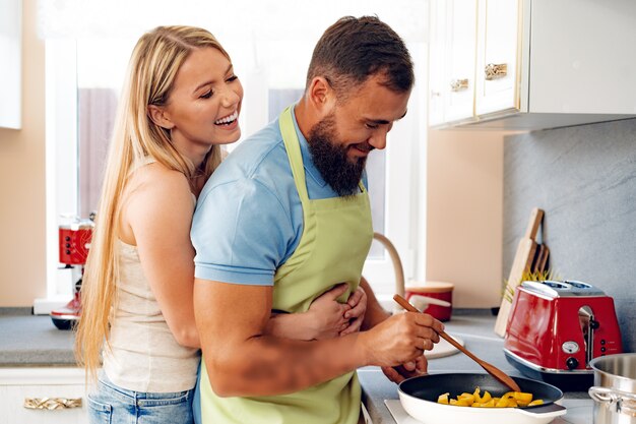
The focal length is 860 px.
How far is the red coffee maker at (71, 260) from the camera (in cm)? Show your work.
Edge pixels: (77, 220), (62, 330)
Actual size ≈ 33.3 cm
Size in pixels = √((77 − 62)² + (330 − 220)²) = 111 px
Depth = focal length × actual size / size in pixels = 860 × 33.3 / 111 = 258.0 cm
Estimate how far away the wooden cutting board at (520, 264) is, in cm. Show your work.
Edge pixels: (543, 209), (503, 337)
Actual size ≈ 40.4 cm
Size in pixels = √((543 − 503)² + (337 − 209)²) = 134 px
Depth = focal length × actual size / size in pixels = 860 × 40.4 / 134 = 259.3 cm
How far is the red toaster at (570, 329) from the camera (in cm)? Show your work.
Edge pixels: (504, 336), (621, 335)
Actual size ≈ 25.5 cm
Size in pixels = √((621 − 504)² + (336 − 335)²) = 117 px
Depth = focal length × actual size / size in pixels = 860 × 25.5 / 117 = 187.4 cm
